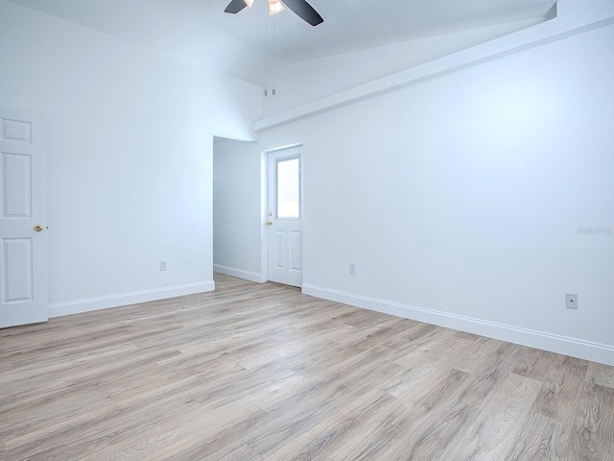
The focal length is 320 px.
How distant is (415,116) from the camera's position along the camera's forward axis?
10.6ft

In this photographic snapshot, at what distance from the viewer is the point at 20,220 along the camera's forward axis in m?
3.00

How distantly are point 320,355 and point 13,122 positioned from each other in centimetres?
348

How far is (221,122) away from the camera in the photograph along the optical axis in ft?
15.1

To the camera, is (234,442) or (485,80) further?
(485,80)

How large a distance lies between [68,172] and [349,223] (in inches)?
123

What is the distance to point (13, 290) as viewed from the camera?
2.98 meters

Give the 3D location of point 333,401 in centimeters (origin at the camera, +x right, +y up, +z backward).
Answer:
(15, -95, -175)

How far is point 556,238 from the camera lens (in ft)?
8.02

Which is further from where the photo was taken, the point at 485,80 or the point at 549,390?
the point at 485,80

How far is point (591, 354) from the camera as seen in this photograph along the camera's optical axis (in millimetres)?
2283

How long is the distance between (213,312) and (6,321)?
186cm

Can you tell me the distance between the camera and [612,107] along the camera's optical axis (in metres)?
2.23

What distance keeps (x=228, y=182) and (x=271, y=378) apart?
430cm

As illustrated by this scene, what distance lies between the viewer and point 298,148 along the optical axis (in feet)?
15.1

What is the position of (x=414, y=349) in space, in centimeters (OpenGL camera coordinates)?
(85, -94, -250)

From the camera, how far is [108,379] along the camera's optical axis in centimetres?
199

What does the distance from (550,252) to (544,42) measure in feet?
5.36

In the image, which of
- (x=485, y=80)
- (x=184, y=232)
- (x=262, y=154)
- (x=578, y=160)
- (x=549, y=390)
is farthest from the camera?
(x=262, y=154)

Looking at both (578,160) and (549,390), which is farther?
(578,160)

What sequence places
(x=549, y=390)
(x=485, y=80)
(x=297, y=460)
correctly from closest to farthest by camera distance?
(x=297, y=460) < (x=549, y=390) < (x=485, y=80)

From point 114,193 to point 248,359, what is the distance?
2632mm

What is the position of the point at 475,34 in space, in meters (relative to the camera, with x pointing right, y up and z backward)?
(1.52, 1.77, -2.84)
